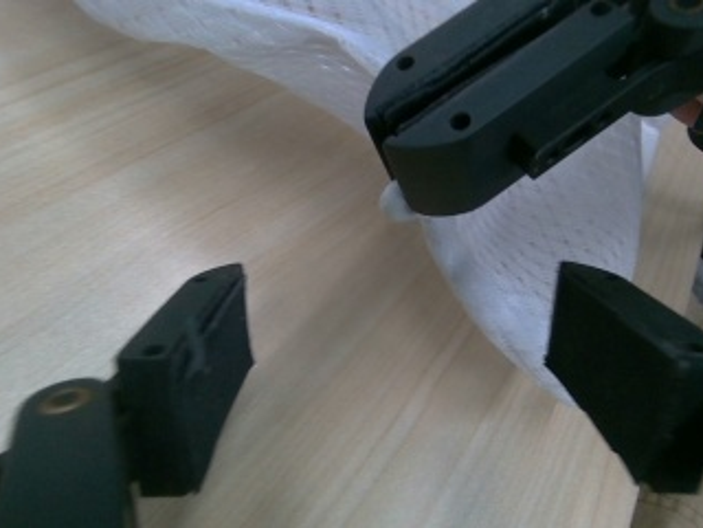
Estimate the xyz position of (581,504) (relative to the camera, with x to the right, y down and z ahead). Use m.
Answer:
(0.076, 0.080, 0.157)

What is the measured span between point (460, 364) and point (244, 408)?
7.3 cm

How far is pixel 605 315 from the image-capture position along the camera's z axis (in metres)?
0.078

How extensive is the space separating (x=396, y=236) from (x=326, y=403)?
0.065 meters

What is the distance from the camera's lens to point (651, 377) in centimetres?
6.8

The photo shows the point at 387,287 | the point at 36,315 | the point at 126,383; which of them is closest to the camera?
the point at 126,383

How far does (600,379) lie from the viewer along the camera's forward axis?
0.262ft

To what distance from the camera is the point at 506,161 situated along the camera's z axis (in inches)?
3.07

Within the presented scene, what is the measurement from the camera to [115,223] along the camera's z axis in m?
0.127

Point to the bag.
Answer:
(548,221)

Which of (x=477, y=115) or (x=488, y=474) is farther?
(x=488, y=474)

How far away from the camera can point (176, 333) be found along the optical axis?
69 mm

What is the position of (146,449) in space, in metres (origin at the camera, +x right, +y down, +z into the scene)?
(-0.029, 0.026, 0.067)

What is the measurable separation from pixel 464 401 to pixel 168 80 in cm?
14.1

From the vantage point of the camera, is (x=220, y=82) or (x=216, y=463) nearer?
(x=216, y=463)

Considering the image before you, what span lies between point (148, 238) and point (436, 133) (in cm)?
9.0

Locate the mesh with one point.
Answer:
(394, 205)

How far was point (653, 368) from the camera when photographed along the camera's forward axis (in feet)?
0.221

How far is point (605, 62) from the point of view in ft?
0.239
